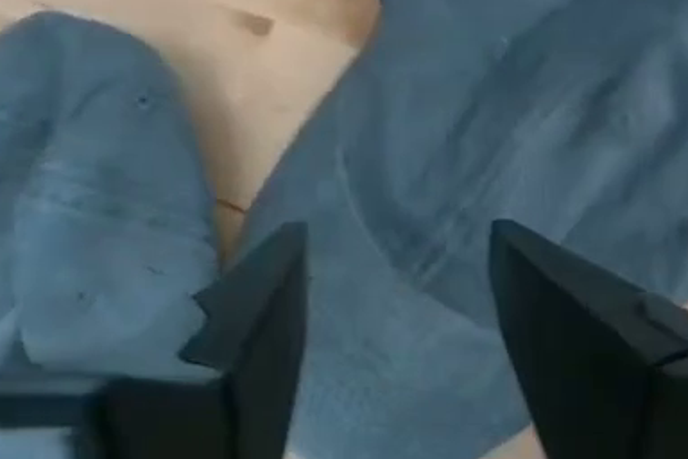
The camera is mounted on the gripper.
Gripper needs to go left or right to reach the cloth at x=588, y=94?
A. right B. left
A

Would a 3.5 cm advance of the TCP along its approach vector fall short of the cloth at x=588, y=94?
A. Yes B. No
A

